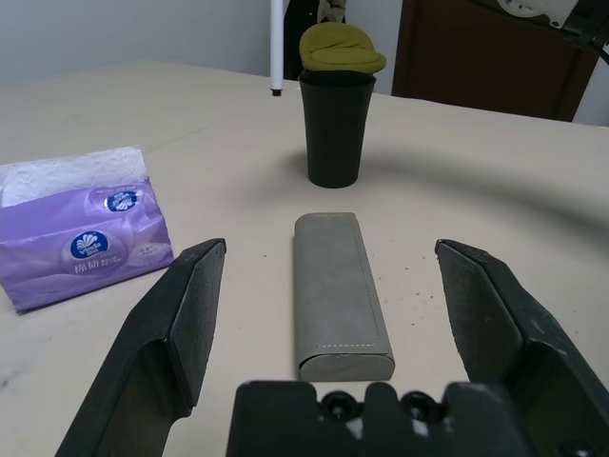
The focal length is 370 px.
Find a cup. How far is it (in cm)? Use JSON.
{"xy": [335, 129], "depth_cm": 38.9}
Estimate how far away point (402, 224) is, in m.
0.37
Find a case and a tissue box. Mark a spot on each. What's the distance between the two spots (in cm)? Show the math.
Case: at (335, 290), depth ≈ 25.9 cm
Tissue box: at (80, 238), depth ≈ 26.9 cm
Gap across the image ≈ 18.8 cm
Depth gap = 26.9 - 25.9 = 1.0 cm
Straight-line distance = √(gap across the image² + depth gap²) = √(18.8² + 1.0²) = 18.8 cm
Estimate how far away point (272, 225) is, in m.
0.37
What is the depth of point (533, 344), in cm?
7.6
